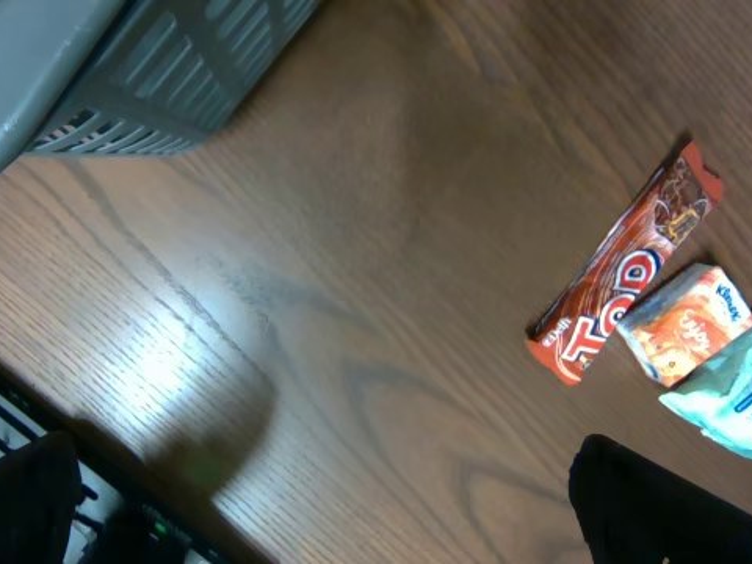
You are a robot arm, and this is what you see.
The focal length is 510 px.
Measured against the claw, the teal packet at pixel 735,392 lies right.
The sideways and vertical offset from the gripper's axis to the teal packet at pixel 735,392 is 11 inches right and 6 inches down.
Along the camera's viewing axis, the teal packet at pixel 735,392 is 13 inches out.
